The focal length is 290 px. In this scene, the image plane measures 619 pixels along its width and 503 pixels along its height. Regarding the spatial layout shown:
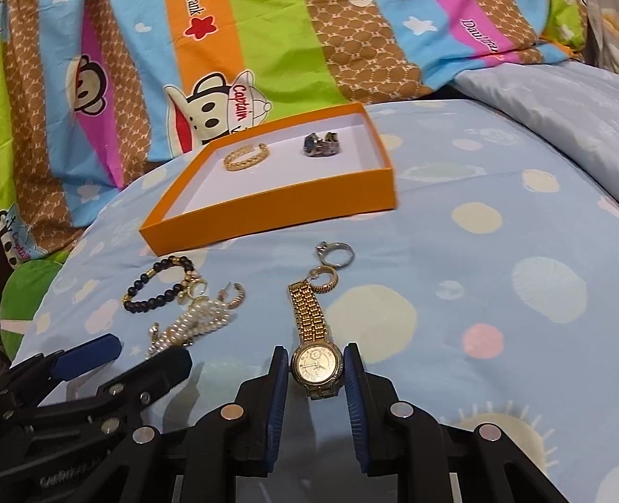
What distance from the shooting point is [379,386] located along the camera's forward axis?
87 mm

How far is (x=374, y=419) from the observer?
7.2 cm

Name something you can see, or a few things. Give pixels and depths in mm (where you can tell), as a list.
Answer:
- gold bangle (245,155)
- dark watch (321,146): 296 mm

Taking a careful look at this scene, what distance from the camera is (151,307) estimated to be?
197mm

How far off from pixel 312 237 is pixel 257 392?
129mm

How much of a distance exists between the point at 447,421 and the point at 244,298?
132mm

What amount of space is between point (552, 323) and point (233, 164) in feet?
1.119

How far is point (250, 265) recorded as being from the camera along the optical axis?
7.80 inches

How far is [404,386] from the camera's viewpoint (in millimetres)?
111

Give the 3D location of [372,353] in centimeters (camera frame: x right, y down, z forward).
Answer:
(2.9, 4.7, 12.7)

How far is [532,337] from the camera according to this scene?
0.105 m

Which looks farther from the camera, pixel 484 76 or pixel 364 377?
pixel 484 76

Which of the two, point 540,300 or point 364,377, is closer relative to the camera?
point 364,377

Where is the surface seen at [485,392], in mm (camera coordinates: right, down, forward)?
(74, 57, 96)

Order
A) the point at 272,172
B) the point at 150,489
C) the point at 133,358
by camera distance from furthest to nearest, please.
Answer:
the point at 272,172 > the point at 133,358 > the point at 150,489

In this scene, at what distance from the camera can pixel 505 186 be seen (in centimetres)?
19.1

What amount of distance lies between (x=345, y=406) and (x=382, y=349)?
32 mm

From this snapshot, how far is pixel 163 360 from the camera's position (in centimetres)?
12.0
